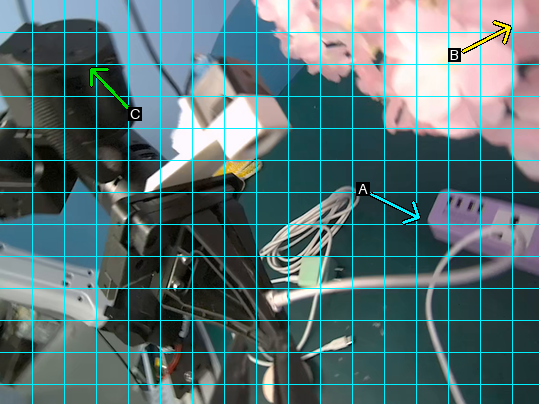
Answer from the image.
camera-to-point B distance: 11.0 cm
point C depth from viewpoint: 17.3 cm
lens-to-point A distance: 43.4 cm
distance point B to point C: 19.6 cm
